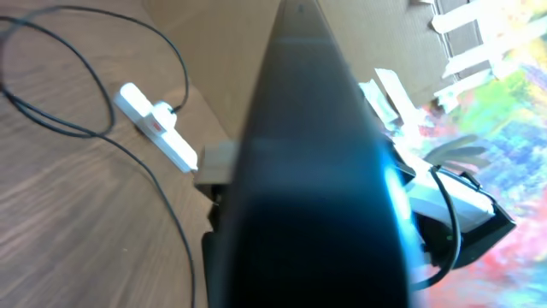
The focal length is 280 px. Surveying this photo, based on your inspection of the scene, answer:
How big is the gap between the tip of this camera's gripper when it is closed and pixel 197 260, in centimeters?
46.2

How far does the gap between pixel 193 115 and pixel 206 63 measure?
20.5 cm

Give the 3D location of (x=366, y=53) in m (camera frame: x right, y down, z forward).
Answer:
(0.289, -0.319, 0.873)

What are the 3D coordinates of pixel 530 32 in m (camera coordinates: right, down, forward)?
(0.783, -0.373, 0.844)

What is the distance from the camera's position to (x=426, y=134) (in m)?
0.989

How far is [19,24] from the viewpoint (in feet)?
1.283

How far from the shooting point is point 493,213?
367 millimetres

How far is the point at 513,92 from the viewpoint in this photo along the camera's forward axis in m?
0.924

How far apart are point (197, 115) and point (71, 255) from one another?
54.9cm

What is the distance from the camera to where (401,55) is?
874 millimetres

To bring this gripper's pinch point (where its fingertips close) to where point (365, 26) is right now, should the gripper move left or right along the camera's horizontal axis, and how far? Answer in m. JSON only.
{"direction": "right", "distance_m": 0.276}

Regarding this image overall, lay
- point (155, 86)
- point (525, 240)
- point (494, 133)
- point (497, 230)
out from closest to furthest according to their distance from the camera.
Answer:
point (497, 230) → point (155, 86) → point (494, 133) → point (525, 240)

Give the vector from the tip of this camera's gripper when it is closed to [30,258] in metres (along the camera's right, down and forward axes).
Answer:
(-0.242, 0.070, 0.178)

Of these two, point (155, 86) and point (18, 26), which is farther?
point (155, 86)

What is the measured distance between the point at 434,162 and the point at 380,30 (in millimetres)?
529

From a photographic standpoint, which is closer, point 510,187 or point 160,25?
point 160,25

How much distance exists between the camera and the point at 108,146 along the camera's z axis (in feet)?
1.432

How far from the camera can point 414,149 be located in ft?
3.328

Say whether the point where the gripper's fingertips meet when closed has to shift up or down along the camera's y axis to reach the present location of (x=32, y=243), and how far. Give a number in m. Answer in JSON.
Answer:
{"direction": "down", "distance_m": 0.057}

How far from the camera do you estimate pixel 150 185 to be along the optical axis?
0.485 metres

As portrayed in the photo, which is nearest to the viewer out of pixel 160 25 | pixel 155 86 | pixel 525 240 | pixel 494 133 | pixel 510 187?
pixel 155 86

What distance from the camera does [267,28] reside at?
0.837 m

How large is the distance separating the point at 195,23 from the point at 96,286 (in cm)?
90.3

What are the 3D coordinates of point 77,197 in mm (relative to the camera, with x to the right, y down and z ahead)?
(-250, 54, 349)

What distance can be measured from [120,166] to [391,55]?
2.700ft

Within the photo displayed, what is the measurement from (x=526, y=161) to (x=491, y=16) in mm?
555

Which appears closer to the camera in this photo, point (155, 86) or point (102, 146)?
point (102, 146)
